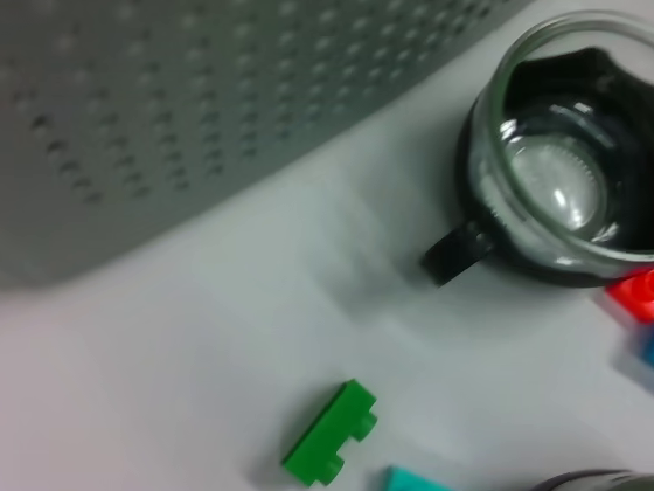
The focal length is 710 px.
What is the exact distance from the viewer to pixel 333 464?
0.665 ft

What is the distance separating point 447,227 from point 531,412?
65 millimetres

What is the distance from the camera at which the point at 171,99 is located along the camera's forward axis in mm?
142

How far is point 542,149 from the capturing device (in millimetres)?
248

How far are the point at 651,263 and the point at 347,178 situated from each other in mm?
96

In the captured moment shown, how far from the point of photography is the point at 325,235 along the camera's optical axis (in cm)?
23.1

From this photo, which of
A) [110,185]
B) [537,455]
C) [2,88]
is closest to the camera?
[2,88]

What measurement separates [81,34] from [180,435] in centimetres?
13.3

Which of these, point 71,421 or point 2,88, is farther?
point 71,421

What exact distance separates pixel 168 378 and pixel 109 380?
17mm

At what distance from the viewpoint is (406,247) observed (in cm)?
23.3

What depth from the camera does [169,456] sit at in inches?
8.15

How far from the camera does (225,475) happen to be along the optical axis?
0.207 m

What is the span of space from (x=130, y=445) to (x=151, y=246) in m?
0.060

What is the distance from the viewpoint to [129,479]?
8.03 inches

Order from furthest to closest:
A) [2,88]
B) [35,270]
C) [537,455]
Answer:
[537,455] > [35,270] > [2,88]

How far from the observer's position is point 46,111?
0.398ft

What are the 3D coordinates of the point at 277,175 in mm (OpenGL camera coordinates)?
(-16, 23, -235)

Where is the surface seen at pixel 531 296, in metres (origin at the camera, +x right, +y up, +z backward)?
(0.067, -0.017, -0.233)

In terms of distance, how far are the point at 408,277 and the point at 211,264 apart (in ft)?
0.207

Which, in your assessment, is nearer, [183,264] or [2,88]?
[2,88]

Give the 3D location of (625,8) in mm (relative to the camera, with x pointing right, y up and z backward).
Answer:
(112, 89, -269)
